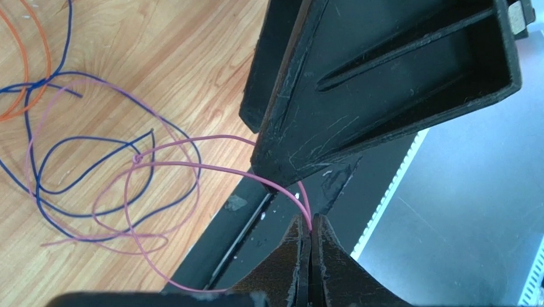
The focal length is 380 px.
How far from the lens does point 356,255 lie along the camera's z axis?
1.397 ft

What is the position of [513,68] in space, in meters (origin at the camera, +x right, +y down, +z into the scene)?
(0.065, -0.023, 0.097)

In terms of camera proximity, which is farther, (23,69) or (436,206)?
(436,206)

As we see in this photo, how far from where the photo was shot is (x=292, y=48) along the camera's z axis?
4.11 inches

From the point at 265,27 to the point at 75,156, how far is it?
8.80 inches

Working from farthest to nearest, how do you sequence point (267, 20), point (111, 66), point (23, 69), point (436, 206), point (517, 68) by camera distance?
point (436, 206), point (111, 66), point (23, 69), point (267, 20), point (517, 68)

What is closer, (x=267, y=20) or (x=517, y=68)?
(x=517, y=68)

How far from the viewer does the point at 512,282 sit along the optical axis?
55.8 cm

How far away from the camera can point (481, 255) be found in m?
0.53

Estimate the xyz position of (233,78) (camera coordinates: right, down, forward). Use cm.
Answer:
(-3.6, -7.2, 37.9)

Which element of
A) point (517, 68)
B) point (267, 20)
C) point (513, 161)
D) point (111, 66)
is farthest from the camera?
point (513, 161)

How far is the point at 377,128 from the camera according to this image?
114mm

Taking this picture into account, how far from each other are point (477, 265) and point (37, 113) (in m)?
0.56

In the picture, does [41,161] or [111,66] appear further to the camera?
[111,66]

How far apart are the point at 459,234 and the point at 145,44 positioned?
1.502 ft

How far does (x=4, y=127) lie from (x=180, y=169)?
5.08 inches

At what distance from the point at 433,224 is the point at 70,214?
41.6cm

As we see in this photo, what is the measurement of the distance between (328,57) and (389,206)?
38.1 cm

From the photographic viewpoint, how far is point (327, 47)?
104 mm

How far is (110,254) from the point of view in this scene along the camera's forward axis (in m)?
0.32

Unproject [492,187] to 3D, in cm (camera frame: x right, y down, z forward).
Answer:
(34.0, 5.2, 54.7)

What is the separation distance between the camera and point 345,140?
0.381 ft

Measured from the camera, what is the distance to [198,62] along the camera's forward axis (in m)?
0.37
